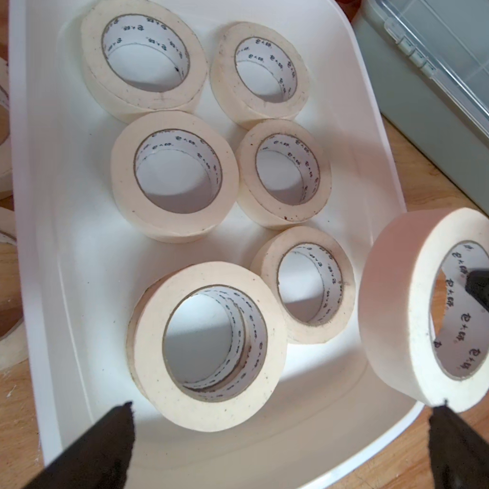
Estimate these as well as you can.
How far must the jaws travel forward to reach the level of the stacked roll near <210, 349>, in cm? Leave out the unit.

16.6

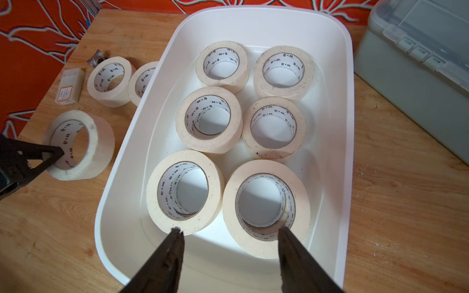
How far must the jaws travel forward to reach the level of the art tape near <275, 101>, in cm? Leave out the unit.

25.0

